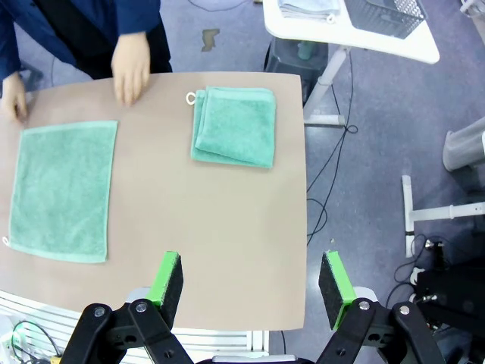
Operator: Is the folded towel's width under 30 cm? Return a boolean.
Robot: true
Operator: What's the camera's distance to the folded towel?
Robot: 59 cm or so.
